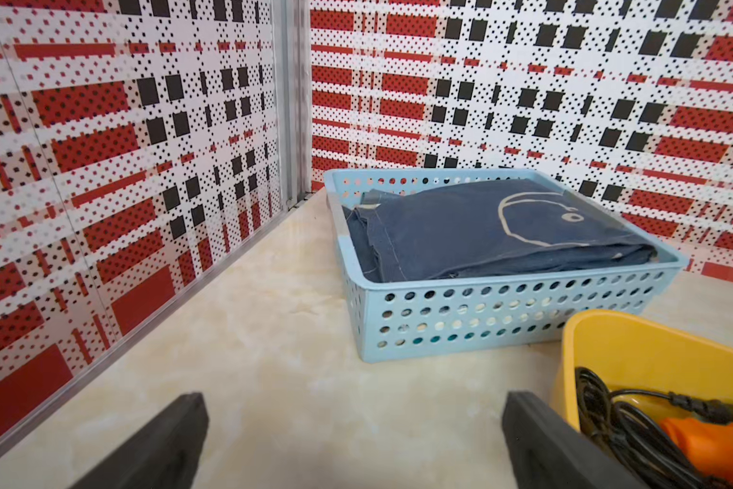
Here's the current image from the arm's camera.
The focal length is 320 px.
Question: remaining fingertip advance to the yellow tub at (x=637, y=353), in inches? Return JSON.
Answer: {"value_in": 4.3}

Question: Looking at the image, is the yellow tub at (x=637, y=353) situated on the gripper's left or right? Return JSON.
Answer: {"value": "right"}

